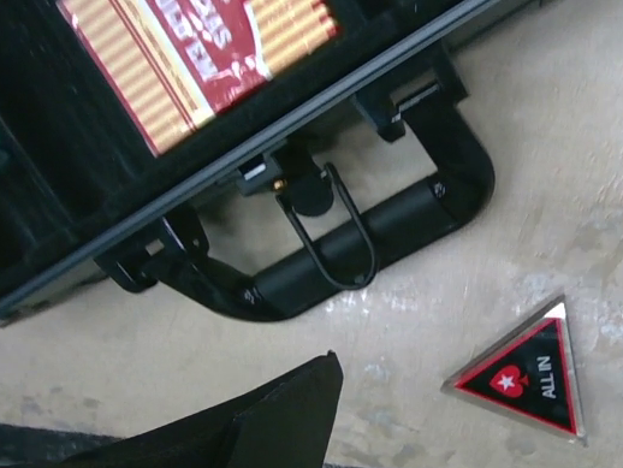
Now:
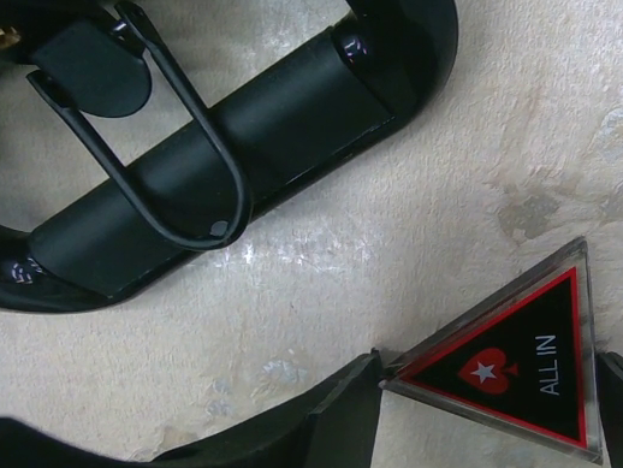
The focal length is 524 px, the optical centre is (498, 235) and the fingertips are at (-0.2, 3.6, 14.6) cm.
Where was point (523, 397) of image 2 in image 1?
[532, 398]
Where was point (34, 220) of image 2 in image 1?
[253, 269]
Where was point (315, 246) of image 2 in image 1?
[404, 293]
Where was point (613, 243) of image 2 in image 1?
[586, 302]
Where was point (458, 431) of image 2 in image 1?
[484, 422]
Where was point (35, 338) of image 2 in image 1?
[232, 337]
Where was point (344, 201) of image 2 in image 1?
[424, 267]
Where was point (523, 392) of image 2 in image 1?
[532, 396]
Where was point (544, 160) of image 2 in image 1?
[544, 249]
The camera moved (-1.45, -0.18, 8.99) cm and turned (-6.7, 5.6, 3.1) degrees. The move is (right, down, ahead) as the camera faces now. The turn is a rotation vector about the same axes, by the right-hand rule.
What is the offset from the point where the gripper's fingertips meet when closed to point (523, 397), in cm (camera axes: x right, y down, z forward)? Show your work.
Match in image 1: (532, 398)
Lens distortion: small
Corrected for the turn = (532, 398) rotated by (6.7, -5.6, -3.1) degrees = (487, 332)
Shift in y = 332 - 397 = -65 px
Pixels from centre = 332 - 235 = 97 px
Depth = (focal length · move down - pixels from centre · move ahead) / shift = (524 · (-0.18) - 97 · 8.99) / (-65) = (-94.32 - 872.03) / (-65) = -966.35 / (-65) = 14.9 cm
Right of the camera = (x - centre x) · depth / focal length = (523 - 498) · 14.9 / 524 = 0.7 cm
Down from the camera = (y - centre y) · depth / focal length = (397 - 235) · 14.9 / 524 = 4.6 cm
Offset = (right, down, depth) - fingertips = (0.7, 4.6, 14.9) - (-0.2, 3.6, 14.6) = (0.9, 1.0, 0.3) cm
Between the fingers? yes
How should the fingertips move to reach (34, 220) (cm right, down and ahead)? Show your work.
Match in image 1: (253, 269)
Lens distortion: small
Corrected for the turn = (253, 269) rotated by (6.7, -5.6, -3.1) degrees = (189, 223)
Shift in x = 189 - 34 = 155 px
Pixels from centre = 189 - 498 = -309 px
Depth = (focal length · move right - pixels from centre · move ahead) / shift = (524 · (-1.45) - (-309) · 8.99) / 155 = (-759.8 - (-2777.91)) / 155 = 2018.11 / 155 = 13.0 cm
Right of the camera ≈ -11.7 cm
Down from the camera ≈ -0.4 cm
Offset = (right, down, depth) - fingertips = (-11.7, -0.4, 13.0) - (-0.2, 3.6, 14.6) = (-11.5, -4.0, -1.6) cm
Between the fingers? no
